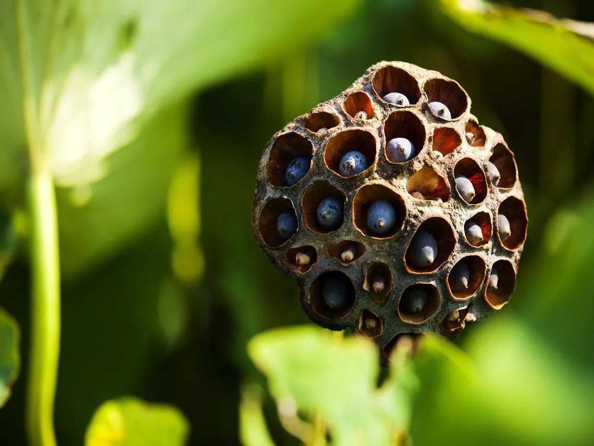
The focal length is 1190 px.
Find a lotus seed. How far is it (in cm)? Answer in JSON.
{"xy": [423, 249], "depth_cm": 41.1}
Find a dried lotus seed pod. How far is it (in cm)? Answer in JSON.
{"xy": [393, 207], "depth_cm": 41.2}
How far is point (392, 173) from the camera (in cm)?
41.2
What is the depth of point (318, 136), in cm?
41.8
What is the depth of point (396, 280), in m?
0.411
